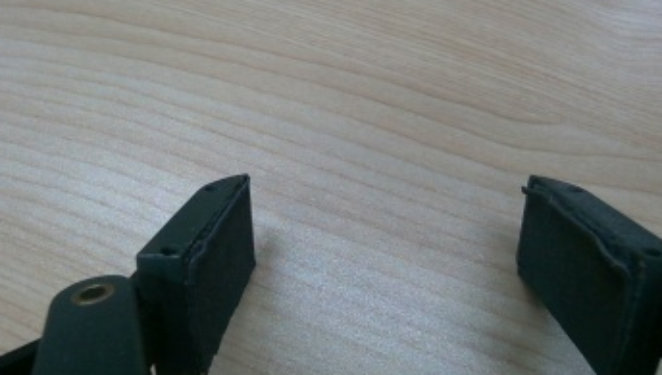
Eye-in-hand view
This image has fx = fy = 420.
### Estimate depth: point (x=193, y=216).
75mm.

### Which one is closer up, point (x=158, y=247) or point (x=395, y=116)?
Point (x=158, y=247).

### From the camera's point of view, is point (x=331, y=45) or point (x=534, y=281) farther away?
Point (x=331, y=45).

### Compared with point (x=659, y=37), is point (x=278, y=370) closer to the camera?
Yes.

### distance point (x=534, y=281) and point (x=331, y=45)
96mm.

